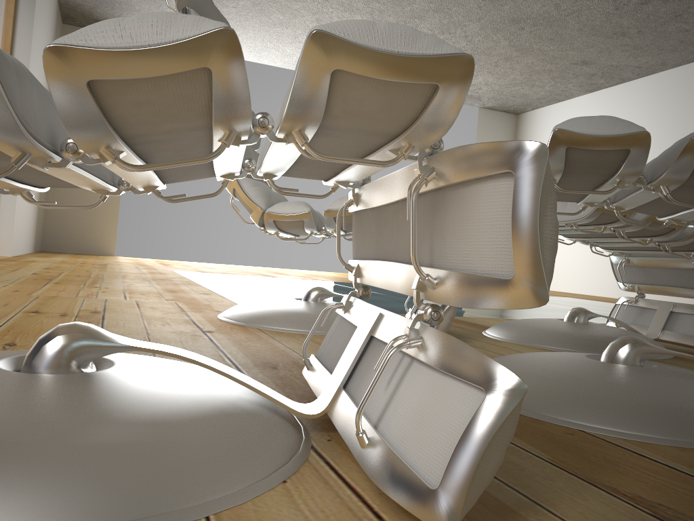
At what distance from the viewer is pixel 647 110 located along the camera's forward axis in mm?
6521

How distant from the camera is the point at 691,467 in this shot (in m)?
0.68

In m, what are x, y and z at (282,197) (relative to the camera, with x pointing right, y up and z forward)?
(-0.20, 0.14, 1.90)

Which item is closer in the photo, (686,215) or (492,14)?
(686,215)

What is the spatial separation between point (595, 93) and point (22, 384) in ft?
25.3

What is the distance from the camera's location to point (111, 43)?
0.39m

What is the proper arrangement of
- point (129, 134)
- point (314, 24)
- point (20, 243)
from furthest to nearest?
point (314, 24), point (20, 243), point (129, 134)

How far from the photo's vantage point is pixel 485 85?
291 inches

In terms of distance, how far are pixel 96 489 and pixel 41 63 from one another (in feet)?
18.2

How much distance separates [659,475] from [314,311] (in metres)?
1.08

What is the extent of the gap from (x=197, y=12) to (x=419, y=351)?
1474 millimetres

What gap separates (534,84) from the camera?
23.6 ft

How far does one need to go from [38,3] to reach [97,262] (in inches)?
80.8

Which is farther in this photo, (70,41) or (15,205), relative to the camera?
(15,205)

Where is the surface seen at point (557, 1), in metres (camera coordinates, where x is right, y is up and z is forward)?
(1.73, 1.99, 4.94)

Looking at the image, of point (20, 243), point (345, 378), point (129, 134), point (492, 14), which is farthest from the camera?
point (492, 14)

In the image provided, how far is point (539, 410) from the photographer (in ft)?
2.79

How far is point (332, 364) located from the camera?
30.6 inches

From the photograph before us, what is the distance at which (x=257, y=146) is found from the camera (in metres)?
2.07

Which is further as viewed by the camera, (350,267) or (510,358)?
(510,358)

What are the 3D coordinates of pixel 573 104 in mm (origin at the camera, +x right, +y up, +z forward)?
(2861, 1750, 7605)

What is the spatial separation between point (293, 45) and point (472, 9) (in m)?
2.11

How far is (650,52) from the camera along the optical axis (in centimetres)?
588
